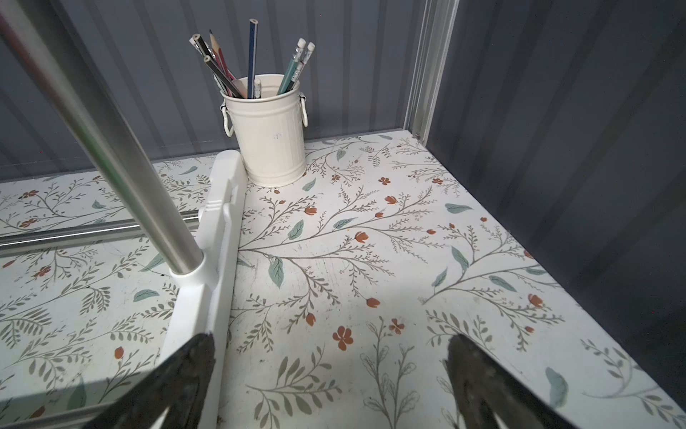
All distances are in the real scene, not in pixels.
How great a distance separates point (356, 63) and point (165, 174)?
347mm

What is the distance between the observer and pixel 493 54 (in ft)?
1.007

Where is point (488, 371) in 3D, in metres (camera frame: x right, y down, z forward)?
(0.051, 0.048, 0.077)

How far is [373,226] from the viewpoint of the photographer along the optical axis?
0.917ft

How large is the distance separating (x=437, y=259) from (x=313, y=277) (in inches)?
4.98

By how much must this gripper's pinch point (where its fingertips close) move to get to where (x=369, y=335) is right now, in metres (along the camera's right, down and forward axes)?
(0.029, 0.043, 0.099)

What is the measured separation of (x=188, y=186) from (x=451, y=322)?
35.7 cm

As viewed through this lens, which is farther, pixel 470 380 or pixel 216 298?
pixel 216 298

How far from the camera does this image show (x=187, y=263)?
168 mm

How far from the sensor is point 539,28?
9.88 inches

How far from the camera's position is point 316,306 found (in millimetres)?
212

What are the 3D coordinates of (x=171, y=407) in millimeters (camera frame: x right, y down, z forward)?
(-46, 53, 69)

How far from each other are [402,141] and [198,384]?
1.369 feet

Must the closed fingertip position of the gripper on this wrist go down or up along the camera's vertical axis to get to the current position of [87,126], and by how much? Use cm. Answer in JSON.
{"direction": "up", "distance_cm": 8.5}

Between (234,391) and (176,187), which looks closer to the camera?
(234,391)

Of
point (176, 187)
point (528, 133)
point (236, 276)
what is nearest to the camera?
point (236, 276)

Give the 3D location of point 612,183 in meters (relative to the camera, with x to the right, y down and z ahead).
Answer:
(0.239, -0.022, 0.205)

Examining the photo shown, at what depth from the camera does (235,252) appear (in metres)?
0.241

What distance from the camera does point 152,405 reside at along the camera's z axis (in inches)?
2.45

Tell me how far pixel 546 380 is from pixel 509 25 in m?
0.339

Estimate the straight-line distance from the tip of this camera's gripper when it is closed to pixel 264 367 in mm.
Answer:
115

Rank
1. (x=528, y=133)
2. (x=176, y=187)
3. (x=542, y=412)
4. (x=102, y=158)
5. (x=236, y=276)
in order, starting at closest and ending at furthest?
(x=542, y=412) → (x=102, y=158) → (x=236, y=276) → (x=528, y=133) → (x=176, y=187)

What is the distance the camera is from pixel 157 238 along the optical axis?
0.150 metres

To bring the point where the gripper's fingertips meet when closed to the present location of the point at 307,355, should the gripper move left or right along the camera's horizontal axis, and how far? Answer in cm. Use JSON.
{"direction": "left", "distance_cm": 2.0}

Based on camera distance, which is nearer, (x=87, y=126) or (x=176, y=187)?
(x=87, y=126)

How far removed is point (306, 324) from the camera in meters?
0.202

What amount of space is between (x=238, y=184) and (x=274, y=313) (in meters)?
0.154
